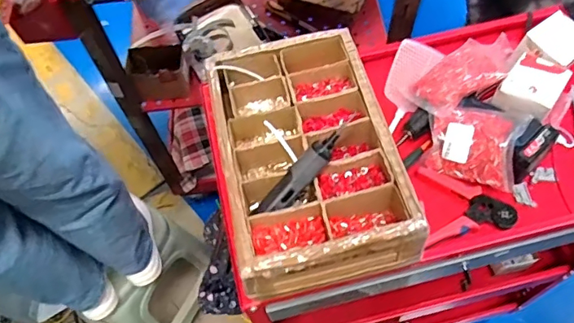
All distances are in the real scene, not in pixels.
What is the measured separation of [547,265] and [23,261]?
107.2 cm

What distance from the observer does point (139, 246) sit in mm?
1090

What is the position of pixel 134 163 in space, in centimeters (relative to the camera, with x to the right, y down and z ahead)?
(-57.6, 1.0, 191.2)

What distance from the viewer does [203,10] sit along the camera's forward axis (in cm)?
137.1

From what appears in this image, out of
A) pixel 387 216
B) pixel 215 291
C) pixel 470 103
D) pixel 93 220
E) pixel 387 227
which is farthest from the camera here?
pixel 215 291

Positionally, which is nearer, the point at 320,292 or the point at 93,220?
the point at 320,292

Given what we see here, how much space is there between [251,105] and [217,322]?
960 mm

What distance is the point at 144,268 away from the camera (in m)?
1.136

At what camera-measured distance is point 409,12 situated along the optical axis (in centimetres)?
102.2

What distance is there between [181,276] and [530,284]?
1010 millimetres

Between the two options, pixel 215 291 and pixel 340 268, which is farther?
pixel 215 291

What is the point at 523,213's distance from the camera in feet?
2.564

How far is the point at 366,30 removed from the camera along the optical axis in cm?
132.1

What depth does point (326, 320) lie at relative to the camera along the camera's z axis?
44.63 inches

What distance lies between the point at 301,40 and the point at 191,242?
779 mm

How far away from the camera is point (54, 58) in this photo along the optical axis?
6.873 ft

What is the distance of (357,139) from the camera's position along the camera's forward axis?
0.748 meters

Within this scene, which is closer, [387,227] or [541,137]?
[387,227]

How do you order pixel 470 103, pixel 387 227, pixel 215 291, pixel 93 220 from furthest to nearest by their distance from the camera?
1. pixel 215 291
2. pixel 93 220
3. pixel 470 103
4. pixel 387 227

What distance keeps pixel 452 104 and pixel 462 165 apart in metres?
0.102

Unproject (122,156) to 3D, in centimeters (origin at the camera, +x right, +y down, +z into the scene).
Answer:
(-62.2, -1.8, 191.3)

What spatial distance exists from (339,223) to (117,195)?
0.456 m

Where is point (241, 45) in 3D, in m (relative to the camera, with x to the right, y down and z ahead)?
(-0.117, -0.301, 1.303)
